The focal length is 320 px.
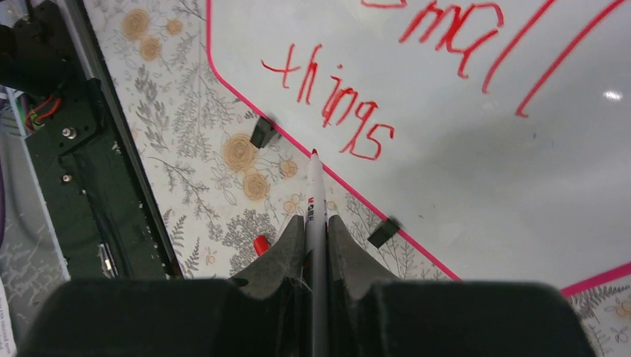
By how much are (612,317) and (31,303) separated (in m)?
0.596

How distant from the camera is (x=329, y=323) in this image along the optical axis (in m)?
0.089

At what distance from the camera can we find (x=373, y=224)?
0.302 meters

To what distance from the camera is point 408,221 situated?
0.257m

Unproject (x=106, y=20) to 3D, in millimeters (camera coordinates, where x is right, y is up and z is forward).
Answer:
(-264, 202, 397)

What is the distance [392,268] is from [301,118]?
15.9 centimetres

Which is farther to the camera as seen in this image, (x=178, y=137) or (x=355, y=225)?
(x=178, y=137)

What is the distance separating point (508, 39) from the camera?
15.3cm

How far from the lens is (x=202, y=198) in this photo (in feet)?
1.135

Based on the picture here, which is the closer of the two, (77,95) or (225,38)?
(225,38)

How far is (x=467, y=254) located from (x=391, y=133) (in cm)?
10.6

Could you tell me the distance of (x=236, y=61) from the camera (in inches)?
11.45

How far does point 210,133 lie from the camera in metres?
0.350

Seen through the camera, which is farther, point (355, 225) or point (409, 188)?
point (355, 225)

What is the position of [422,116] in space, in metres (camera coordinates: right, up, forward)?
(0.066, 0.042, 0.203)

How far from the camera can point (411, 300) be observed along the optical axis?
0.032 m

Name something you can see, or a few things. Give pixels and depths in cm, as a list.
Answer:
- thin white marker [315,186]: 15.9 cm

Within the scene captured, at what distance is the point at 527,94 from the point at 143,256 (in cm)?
38.0
